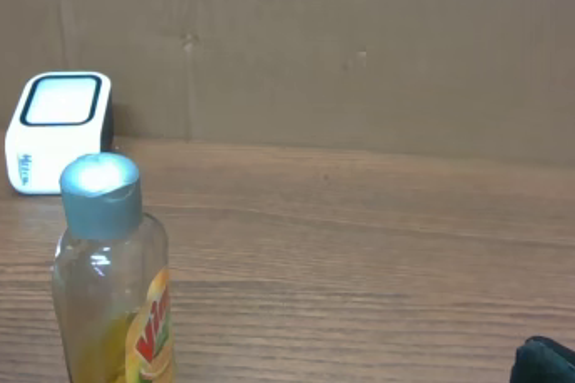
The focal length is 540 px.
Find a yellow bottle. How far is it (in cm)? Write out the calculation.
Pixel: (109, 275)
Edges: (56, 317), (170, 306)
Size in pixels = √((170 − 56)² + (317 − 306)²) = 115 px
Actual size ≈ 4.7 cm
Depth = focal length × actual size ÷ size in pixels = 540 × 4.7 ÷ 115 = 22.1 cm
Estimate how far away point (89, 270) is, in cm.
21.4
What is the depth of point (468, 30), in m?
0.56
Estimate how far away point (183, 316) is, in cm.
37.2
